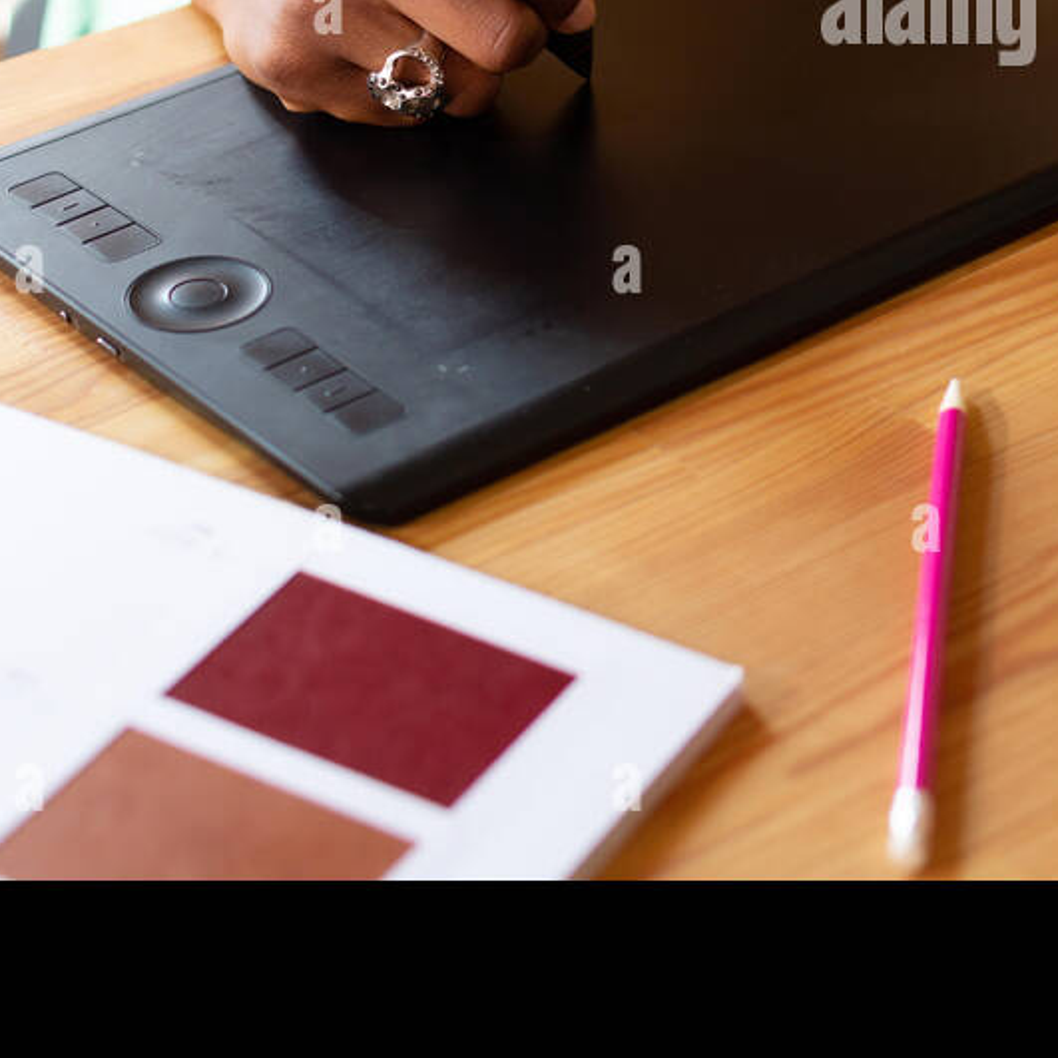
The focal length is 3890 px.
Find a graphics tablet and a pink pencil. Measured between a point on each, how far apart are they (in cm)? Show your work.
Graphics tablet: pixel (616, 196), depth ≈ 124.4 cm
Pink pencil: pixel (925, 650), depth ≈ 106.2 cm
Offset across the image ≈ 15.5 cm
Depth offset = 124.4 - 106.2 = 18.2 cm
Total distance = sqrt(offset across the image^2 + depth offset^2) = sqrt(15.5^2 + 18.2^2) = 23.9 cm
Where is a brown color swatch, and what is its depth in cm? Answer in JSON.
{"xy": [186, 823], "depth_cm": 100.5}
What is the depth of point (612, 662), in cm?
105.7
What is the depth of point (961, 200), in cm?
125.2
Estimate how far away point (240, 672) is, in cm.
104.9
